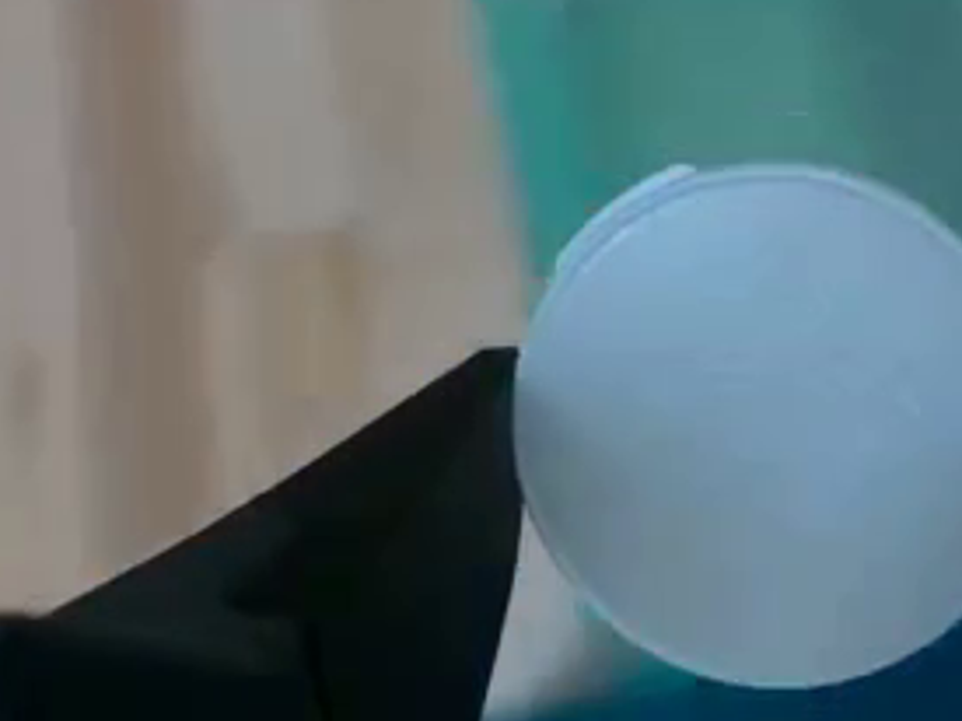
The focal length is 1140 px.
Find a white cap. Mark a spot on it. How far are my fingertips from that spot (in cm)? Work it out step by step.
Where the fingertips would meet: pixel (756, 394), depth ≈ 11.0 cm
White cap: pixel (774, 372), depth ≈ 9.3 cm
Ahead = object depth − fingertip depth = 9.3 − 11.0 = -1.7 cm
Right of the fingertips ≈ 0.0 cm
Down from the fingertips ≈ -0.5 cm
Straight-line distance = √(ahead² + right² + down²) = √((-1.7)² + 0.0² + (-0.5)²) = 1.8 cm
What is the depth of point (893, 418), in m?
0.093
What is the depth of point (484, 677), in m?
0.090
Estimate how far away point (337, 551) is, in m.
0.066
